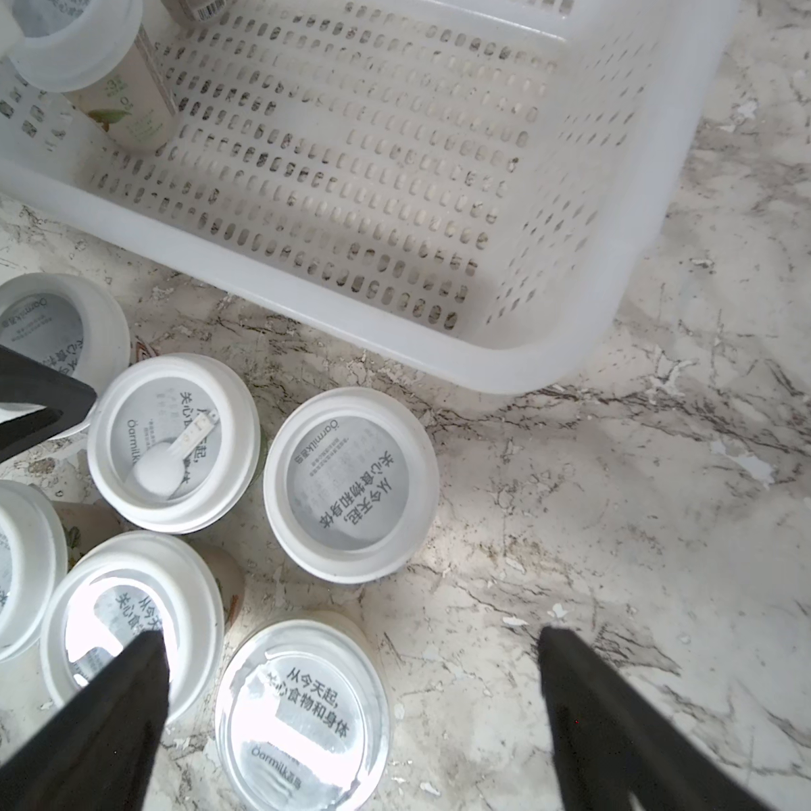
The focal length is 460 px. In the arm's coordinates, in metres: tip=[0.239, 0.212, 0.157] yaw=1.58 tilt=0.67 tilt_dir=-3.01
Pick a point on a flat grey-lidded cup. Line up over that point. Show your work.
Flat grey-lidded cup: pixel (302, 709)
Spot straight below the gripper: (365, 592)
Offset right in the image ≈ -0.026 m
Offset up in the image ≈ -0.044 m
Image right, in the arm's axes = (cos(yaw), sin(yaw)) = (cos(1.58), sin(1.58)) = (-0.009, 1.000)
Image up, in the arm's axes = (-sin(yaw), cos(yaw)) = (-1.000, -0.009)
Move = offset right * image right + offset up * image up = -0.026 * (-0.009, 1.000) + (-0.044) * (-1.000, -0.009) = (0.044, -0.026) m
New position = tip + move = (0.239, 0.212) + (0.044, -0.026) = (0.283, 0.186) m
Length of the move = sqrt(0.044^2 + (-0.026)^2) = 0.051 m
Already lined up (within 0.02 m)? 0.051 >= 0.02, so no
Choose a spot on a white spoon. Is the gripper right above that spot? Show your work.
White spoon: pixel (174, 457)
Spot straight below the gripper: (365, 592)
Offset right in the image ≈ -0.080 m
Offset up in the image ≈ 0.047 m
Image right, in the arm's axes = (cos(yaw), sin(yaw)) = (cos(1.58), sin(1.58)) = (-0.009, 1.000)
Image up, in the arm's axes = (-sin(yaw), cos(yaw)) = (-1.000, -0.009)
Move = offset right * image right + offset up * image up = -0.080 * (-0.009, 1.000) + 0.047 * (-1.000, -0.009) = (-0.046, -0.080) m
New position = tip + move = (0.239, 0.212) + (-0.046, -0.080) = (0.193, 0.132) m
Length of the move = sqrt((-0.046)^2 + (-0.080)^2) = 0.092 m
Lined up (within 0.02 m)? 0.092 >= 0.02, so no
